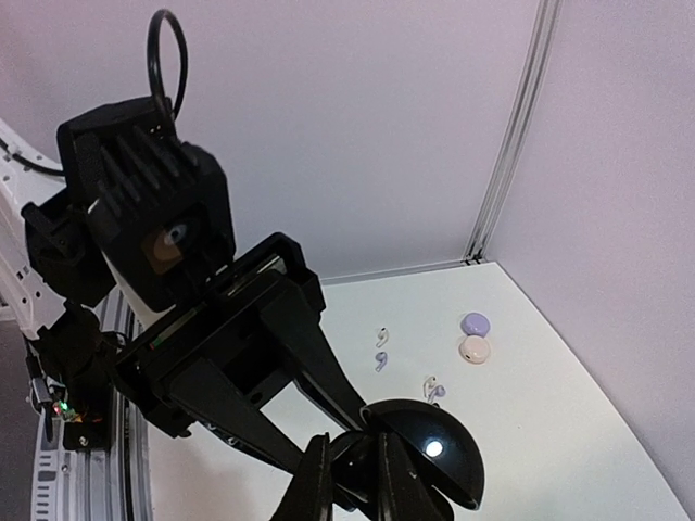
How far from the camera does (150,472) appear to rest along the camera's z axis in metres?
0.349

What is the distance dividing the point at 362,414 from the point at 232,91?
18.82 inches

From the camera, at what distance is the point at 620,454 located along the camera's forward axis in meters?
0.415

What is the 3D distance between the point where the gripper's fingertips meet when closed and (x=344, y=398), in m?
0.030

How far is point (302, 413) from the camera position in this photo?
1.490 ft

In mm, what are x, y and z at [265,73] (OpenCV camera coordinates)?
(-116, -258, 460)

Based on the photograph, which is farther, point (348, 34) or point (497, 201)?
point (497, 201)

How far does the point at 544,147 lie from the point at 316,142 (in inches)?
16.53

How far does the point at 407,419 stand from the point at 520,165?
0.697m

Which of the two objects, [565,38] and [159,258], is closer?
[159,258]

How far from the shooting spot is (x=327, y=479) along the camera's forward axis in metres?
0.071

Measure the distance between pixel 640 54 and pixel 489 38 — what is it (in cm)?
25.6

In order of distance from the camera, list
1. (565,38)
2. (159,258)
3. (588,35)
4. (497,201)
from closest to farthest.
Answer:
1. (159,258)
2. (588,35)
3. (565,38)
4. (497,201)

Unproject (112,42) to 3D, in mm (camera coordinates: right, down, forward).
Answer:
(-307, -281, 354)

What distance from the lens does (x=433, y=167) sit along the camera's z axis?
660 mm

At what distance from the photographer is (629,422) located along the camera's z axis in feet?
1.514

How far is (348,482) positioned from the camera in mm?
97

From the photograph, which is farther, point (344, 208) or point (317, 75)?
point (344, 208)

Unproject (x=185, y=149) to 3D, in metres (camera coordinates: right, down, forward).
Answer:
(-0.038, -0.026, 0.078)

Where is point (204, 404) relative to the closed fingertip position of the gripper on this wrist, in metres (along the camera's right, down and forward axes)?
(-0.051, -0.002, 0.022)

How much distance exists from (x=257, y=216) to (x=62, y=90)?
1.225 ft

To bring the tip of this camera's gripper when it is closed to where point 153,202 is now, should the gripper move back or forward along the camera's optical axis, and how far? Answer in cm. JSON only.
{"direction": "back", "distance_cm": 1.9}

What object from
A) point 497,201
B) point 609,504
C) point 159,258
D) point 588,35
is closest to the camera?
point 159,258

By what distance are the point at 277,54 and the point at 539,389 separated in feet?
2.088

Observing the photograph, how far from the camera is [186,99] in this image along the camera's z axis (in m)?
0.442

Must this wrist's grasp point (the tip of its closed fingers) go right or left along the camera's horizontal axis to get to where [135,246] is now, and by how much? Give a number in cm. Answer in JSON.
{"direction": "left", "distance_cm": 5.1}

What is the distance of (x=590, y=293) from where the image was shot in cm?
54.8
